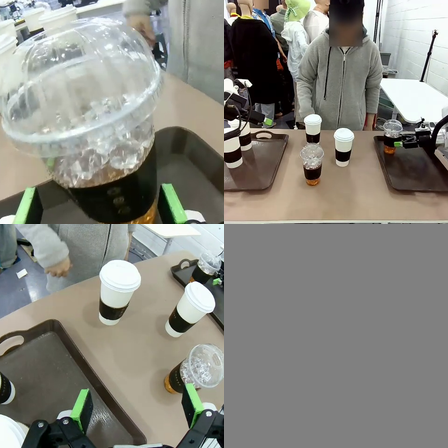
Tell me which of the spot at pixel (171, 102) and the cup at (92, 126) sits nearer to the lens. The cup at (92, 126)
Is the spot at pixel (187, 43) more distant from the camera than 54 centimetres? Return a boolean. False
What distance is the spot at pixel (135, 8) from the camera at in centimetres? 50.9 centimetres
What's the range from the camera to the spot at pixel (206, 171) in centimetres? 21.3 centimetres
